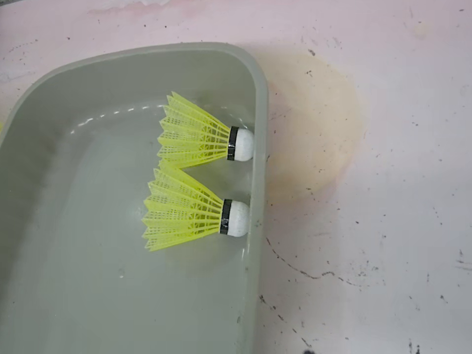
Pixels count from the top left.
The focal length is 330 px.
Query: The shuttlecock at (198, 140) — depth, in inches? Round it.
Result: 10 in
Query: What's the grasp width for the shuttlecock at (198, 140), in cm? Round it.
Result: 4 cm
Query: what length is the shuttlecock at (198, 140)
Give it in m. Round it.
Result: 0.07 m
